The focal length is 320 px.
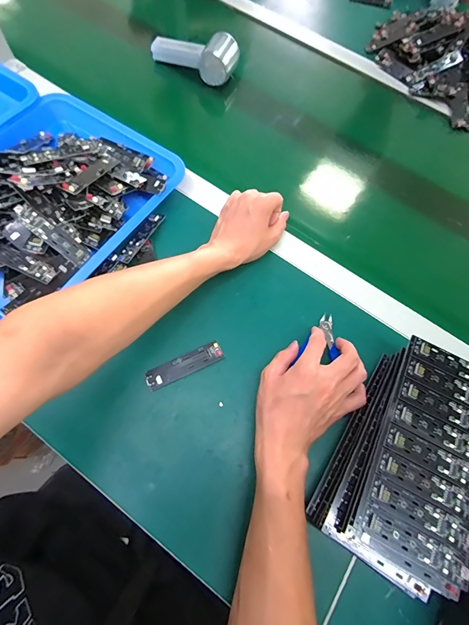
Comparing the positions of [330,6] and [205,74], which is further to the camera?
[330,6]

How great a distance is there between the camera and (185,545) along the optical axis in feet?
1.013

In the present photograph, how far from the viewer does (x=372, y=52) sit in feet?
2.087

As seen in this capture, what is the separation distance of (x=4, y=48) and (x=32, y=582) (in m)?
0.790

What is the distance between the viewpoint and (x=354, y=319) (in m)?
0.410

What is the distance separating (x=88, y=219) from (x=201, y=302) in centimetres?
17.8

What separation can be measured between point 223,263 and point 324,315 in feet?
0.477

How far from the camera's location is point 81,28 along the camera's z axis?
3.957 ft

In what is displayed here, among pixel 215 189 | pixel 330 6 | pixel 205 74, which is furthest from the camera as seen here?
pixel 330 6

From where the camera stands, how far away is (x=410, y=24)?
0.645 m

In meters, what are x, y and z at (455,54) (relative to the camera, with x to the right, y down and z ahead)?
(0.410, -0.480, 0.596)

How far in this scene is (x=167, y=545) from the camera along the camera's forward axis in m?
0.308

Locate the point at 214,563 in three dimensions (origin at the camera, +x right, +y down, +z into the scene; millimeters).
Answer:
(-18, 237, 303)

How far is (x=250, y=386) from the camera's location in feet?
1.234

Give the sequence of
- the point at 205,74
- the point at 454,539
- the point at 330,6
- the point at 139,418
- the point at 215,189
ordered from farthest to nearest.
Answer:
the point at 330,6, the point at 205,74, the point at 215,189, the point at 139,418, the point at 454,539

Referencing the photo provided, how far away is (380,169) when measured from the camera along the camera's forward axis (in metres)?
0.557

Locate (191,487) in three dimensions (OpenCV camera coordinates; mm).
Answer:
(-44, 182, 333)

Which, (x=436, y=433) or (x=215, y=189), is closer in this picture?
(x=436, y=433)

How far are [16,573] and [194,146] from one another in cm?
122.3

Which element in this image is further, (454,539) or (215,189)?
(215,189)

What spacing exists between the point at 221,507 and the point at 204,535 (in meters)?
0.029

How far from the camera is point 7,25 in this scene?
1.193 metres

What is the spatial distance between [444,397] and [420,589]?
6.64 inches
